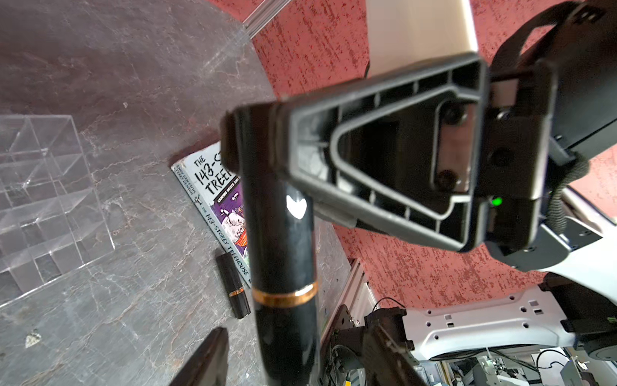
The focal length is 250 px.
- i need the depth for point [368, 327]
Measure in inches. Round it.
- 18in
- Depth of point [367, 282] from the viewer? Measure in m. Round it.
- 0.77m
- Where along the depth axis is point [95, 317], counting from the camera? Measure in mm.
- 205mm
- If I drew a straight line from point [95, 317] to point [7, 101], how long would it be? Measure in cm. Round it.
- 19cm
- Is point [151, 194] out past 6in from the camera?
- yep
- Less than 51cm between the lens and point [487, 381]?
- nope
